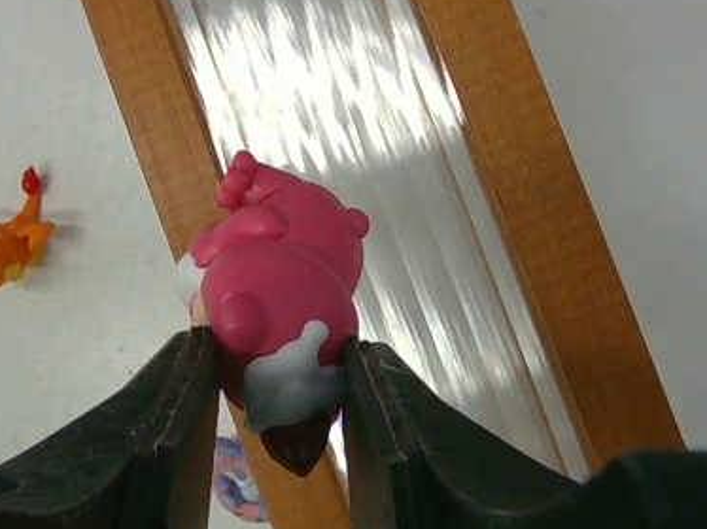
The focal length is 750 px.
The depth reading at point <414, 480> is 7.4 centimetres.
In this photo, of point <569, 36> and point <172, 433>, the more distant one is point <569, 36>.
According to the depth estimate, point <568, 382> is 18.7 centimetres from the camera.
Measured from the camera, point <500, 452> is 8.5 centimetres away.
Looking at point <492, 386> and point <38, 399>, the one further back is point <38, 399>.
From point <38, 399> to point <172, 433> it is 50.5 centimetres.
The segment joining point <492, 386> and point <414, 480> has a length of 12.5 centimetres.
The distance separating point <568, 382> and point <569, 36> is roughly 31.9 centimetres.
